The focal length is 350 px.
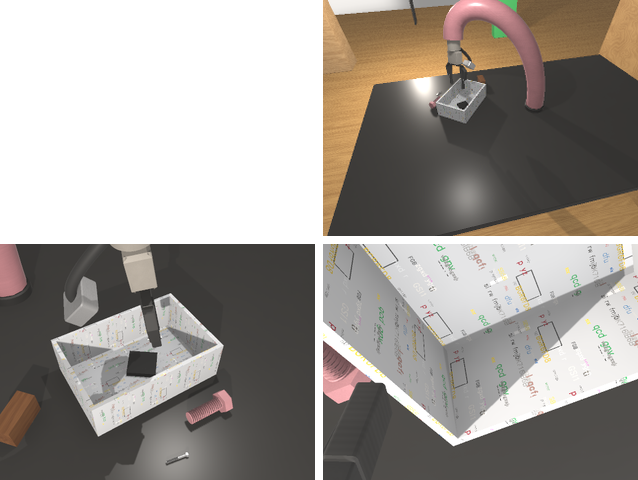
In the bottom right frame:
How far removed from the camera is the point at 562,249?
0.197 m

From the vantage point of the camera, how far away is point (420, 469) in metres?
0.387

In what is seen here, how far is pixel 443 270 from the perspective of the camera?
19.6cm

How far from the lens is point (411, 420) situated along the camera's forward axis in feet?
1.019

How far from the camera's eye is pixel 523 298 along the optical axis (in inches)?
8.67

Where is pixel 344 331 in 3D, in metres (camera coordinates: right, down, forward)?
(-0.052, -0.012, 0.134)

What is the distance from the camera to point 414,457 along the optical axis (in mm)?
364

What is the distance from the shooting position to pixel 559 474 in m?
0.466

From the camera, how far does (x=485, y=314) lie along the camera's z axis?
226 millimetres

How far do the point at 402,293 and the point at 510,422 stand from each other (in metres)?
0.097

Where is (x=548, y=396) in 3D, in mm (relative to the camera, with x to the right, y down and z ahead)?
(38, 19, 192)

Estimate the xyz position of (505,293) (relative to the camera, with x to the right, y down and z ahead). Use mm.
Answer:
(15, -43, 215)

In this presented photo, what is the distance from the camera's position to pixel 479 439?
14.06 inches
